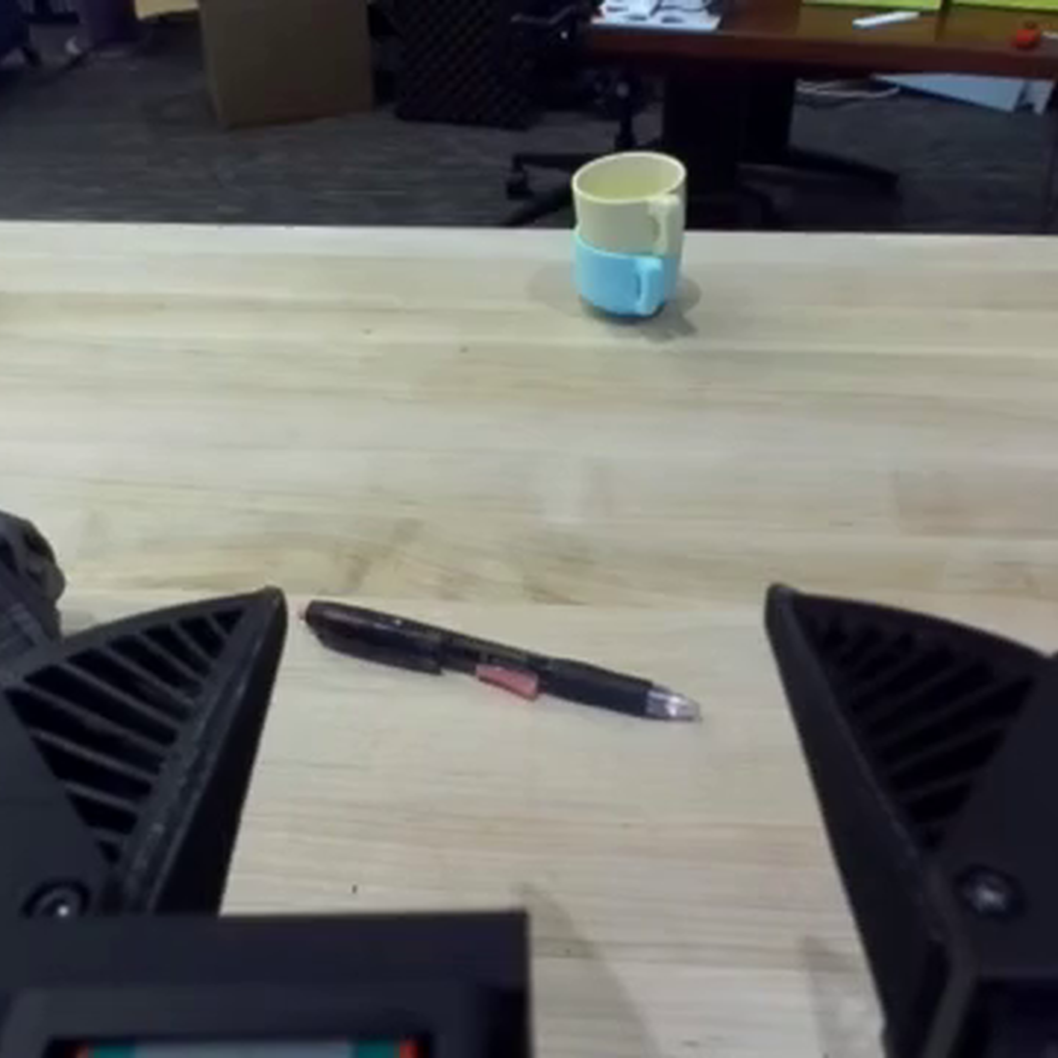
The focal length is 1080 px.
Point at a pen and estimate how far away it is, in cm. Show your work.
Location: (377, 636)
Edge pixels: (305, 619), (697, 713)
Span in pixels = sqrt((697 - 305)^2 + (713 - 619)^2) = 403 px
Actual span ≈ 14.2 cm
Distance = focal length * actual span / span in pixels = 1080 * 14.2 / 403 = 38.1 cm
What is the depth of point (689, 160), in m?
1.492
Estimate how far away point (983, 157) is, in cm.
271.4
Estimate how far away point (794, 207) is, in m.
2.473
